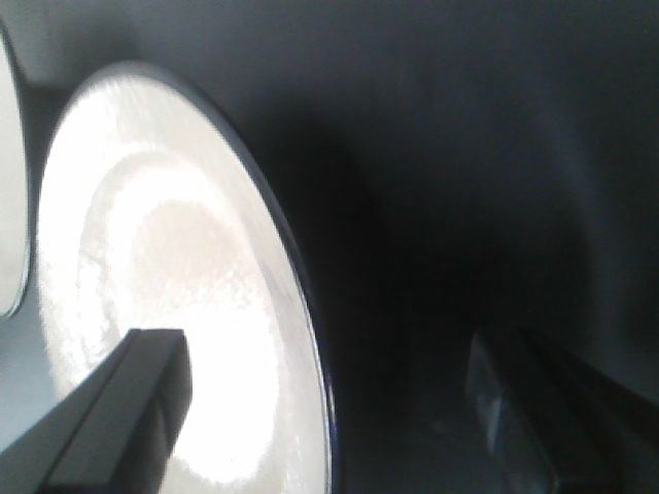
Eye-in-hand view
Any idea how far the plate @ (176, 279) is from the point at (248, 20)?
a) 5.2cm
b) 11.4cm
b
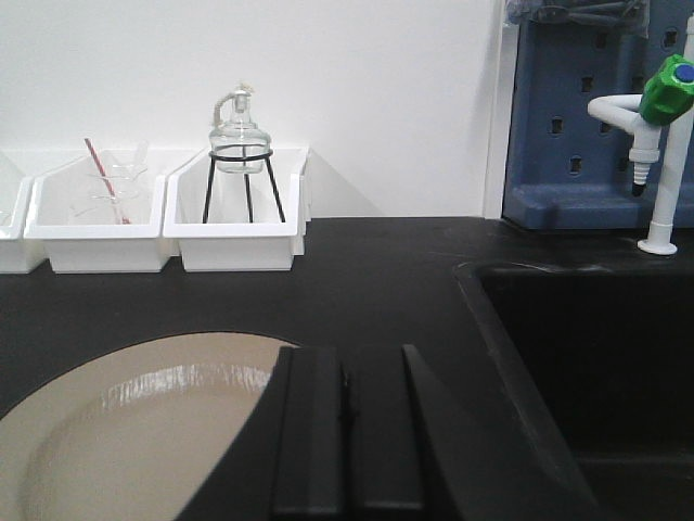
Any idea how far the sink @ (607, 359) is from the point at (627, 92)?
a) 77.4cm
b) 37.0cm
b
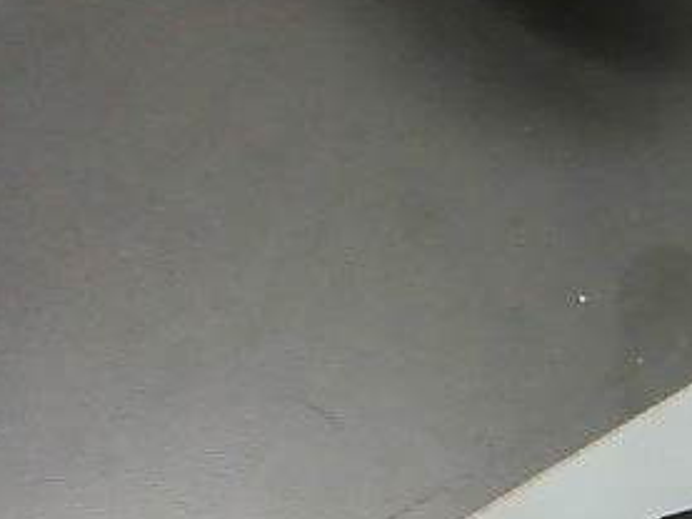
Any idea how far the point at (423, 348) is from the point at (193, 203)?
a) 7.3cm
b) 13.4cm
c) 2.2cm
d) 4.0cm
a
